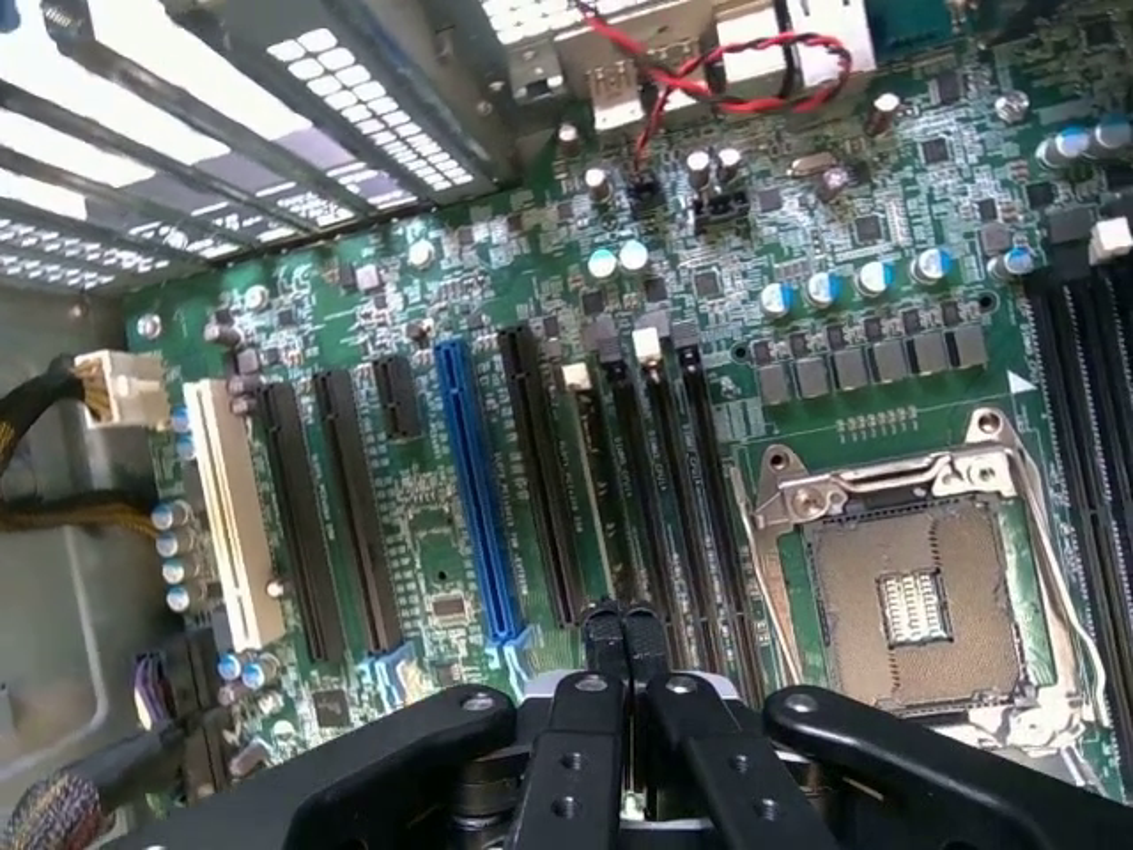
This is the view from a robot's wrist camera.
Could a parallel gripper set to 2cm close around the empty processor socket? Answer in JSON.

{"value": false}

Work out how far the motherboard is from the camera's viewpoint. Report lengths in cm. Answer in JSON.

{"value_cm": 19.4}

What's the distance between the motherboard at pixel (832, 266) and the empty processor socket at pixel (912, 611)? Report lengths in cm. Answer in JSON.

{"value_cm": 9.9}

